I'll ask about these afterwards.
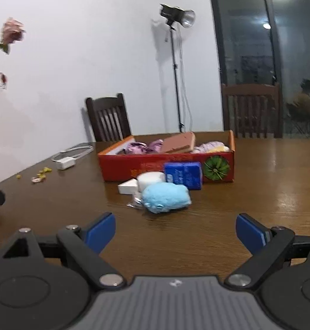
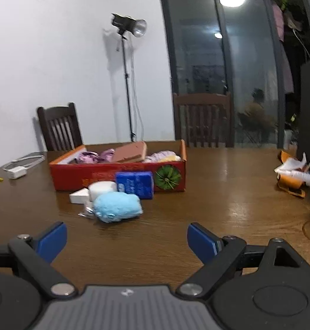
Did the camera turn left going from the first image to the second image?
no

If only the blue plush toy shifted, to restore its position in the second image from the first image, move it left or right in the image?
left

